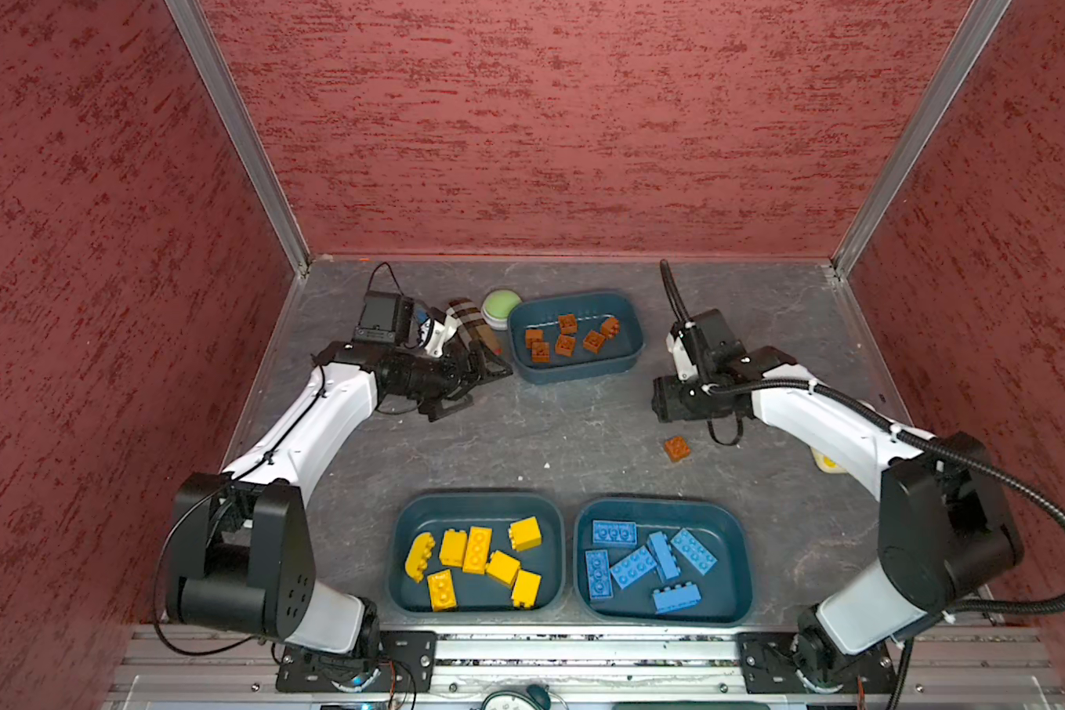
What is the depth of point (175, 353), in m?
0.859
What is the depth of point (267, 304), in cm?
114.6
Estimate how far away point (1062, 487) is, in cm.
74.7
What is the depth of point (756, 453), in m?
0.971
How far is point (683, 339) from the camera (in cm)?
75.7
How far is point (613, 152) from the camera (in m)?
1.071
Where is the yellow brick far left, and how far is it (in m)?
(417, 558), 0.813 m
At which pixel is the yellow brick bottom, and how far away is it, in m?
(525, 591), 0.785 m
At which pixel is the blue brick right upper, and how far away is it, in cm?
(664, 560), 81.6 cm
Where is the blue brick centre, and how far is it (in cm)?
(639, 563), 81.8 cm
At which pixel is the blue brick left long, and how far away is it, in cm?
(598, 562), 84.4 cm
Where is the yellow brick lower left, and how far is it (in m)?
(454, 546), 0.825 m
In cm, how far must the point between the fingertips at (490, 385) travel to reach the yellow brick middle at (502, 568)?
26.1
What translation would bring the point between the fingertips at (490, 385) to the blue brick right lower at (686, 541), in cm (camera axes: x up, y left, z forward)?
-23.4, -29.5, -0.4
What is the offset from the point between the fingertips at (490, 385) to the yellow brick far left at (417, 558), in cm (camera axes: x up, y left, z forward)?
-24.3, 10.0, -4.3
